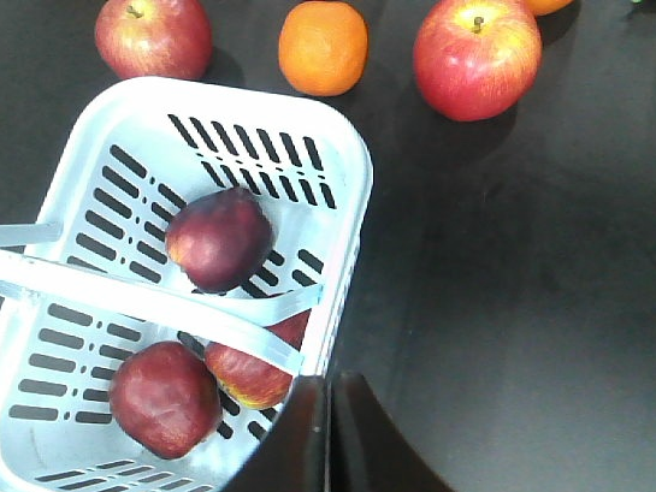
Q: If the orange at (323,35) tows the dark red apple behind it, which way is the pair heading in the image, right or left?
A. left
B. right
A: B
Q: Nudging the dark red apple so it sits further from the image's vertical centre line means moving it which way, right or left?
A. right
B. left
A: B
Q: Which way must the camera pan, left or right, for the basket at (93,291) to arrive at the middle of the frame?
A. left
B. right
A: A
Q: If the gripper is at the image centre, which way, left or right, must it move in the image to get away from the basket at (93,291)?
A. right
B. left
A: A
